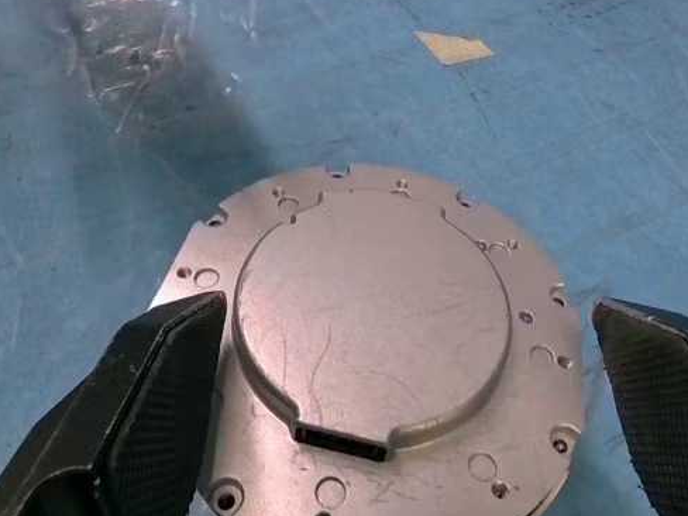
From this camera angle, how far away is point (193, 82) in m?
0.237

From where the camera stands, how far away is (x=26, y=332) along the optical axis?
16.9 cm

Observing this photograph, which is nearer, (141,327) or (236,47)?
(141,327)

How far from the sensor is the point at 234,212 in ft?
0.399

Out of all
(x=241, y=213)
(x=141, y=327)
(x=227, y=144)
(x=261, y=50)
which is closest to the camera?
(x=141, y=327)

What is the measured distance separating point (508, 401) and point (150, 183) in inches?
5.96

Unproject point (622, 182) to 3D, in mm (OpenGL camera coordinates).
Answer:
(101, 27, -199)

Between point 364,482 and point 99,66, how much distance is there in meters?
0.223

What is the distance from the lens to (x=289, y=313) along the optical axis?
9.9 centimetres

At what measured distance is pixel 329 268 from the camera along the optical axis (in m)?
0.105

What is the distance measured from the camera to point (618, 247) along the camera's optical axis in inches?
7.22

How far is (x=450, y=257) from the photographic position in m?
0.109

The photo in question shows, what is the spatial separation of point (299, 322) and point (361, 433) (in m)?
0.022

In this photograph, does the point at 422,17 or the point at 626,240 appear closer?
the point at 626,240

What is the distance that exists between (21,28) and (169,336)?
25.4 centimetres

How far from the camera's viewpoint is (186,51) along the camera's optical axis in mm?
249

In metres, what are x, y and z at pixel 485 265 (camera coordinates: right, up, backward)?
(0.028, -0.002, -0.109)

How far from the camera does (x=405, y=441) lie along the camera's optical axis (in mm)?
97

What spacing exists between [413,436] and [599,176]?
14.6cm

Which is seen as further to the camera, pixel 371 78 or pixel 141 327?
pixel 371 78

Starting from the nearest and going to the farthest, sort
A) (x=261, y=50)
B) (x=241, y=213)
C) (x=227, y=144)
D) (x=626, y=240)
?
(x=241, y=213)
(x=626, y=240)
(x=227, y=144)
(x=261, y=50)

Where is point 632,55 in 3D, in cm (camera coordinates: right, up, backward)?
(12.8, 9.0, -24.4)

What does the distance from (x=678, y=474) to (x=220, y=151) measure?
0.179 meters
